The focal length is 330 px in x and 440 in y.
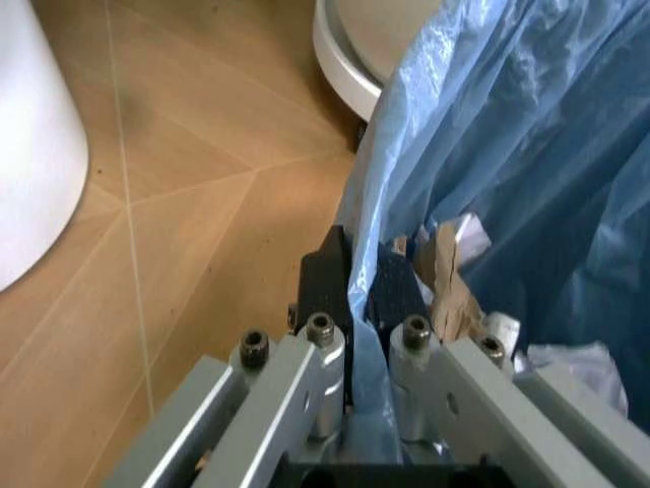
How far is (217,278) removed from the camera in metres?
0.47

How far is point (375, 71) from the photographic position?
51.8 cm

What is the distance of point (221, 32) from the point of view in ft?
2.18

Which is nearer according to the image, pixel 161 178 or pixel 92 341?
pixel 92 341

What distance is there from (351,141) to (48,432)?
20.88 inches

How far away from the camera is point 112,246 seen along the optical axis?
1.502ft

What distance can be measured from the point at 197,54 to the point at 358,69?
31.9 cm

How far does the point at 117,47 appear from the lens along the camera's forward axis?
59.9 cm

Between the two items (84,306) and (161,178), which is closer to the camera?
(84,306)

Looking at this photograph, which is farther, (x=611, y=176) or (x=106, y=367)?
(x=106, y=367)

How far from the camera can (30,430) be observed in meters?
0.36

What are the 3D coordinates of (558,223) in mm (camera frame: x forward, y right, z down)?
(201, 146, -10)

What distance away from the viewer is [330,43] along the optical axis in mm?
549

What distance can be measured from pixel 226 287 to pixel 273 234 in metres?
0.09

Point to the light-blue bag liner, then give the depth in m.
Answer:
[447, 131], 0.174 m

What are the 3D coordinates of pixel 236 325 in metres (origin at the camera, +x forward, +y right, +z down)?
(0.446, -0.116, 0.082)

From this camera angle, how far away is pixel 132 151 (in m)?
0.52

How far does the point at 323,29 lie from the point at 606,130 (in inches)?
18.92
